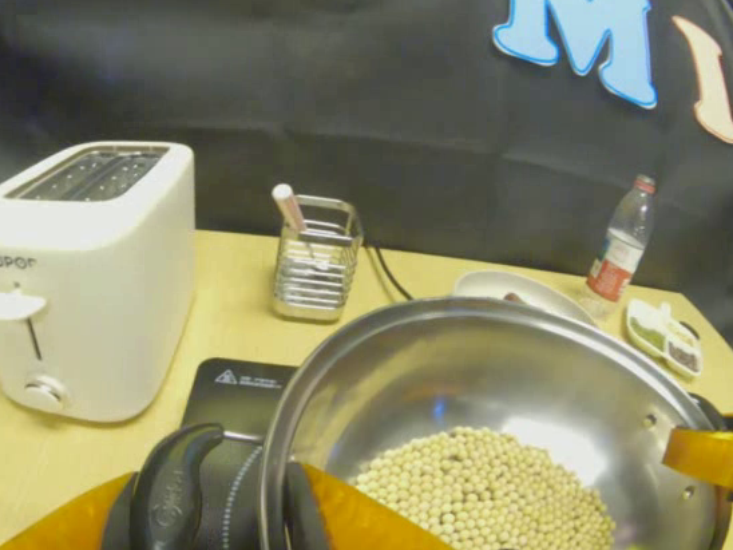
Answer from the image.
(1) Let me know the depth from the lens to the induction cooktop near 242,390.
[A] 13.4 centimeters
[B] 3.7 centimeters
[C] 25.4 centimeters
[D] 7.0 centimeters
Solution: C
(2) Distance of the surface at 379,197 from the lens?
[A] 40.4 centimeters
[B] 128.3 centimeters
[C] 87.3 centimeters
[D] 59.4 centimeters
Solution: D
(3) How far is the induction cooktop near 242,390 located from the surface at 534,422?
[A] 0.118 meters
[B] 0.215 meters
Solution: B
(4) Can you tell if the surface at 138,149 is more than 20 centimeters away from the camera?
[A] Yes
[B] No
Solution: A
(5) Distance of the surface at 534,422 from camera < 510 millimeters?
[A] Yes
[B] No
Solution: A
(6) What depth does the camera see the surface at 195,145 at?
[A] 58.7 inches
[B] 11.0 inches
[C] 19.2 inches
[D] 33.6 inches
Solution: C
